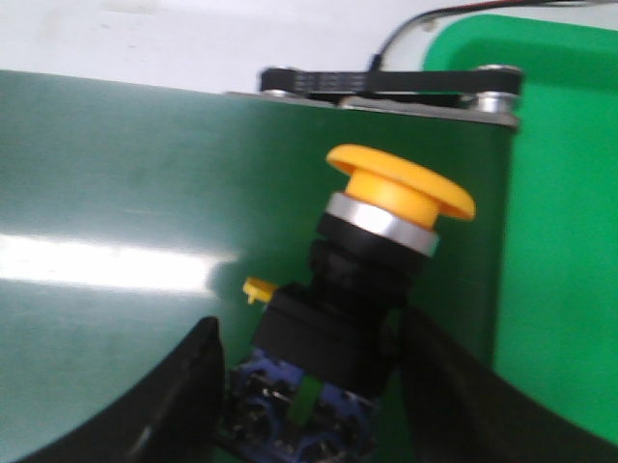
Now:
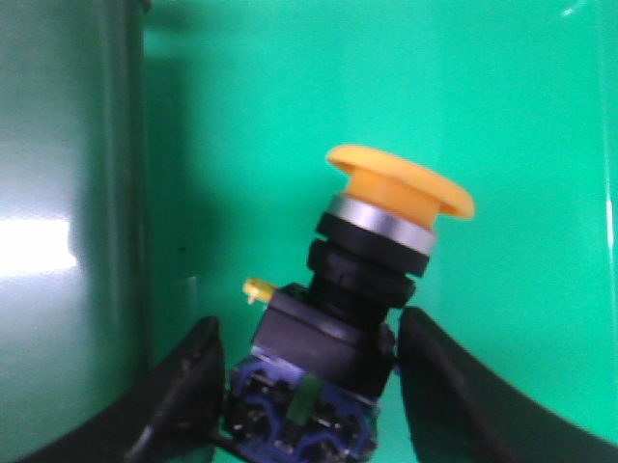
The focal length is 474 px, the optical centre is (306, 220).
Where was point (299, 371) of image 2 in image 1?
moved
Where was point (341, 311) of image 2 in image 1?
moved
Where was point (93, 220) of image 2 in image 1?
[493, 260]
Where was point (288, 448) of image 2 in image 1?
moved
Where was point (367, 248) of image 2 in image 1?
moved
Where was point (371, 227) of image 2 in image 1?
moved
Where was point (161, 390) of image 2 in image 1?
on the gripper
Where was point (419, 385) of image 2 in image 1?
on the gripper
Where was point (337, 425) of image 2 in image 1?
moved
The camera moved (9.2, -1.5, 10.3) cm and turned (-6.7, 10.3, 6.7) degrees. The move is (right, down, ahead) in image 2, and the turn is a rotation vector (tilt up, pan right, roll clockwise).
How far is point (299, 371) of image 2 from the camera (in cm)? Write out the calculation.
Same point in image 1: it moved, so can't triangulate
Estimated depth ≈ 10.4 cm
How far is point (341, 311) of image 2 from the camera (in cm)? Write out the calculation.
Same point in image 1: it moved, so can't triangulate
Estimated depth ≈ 10.7 cm
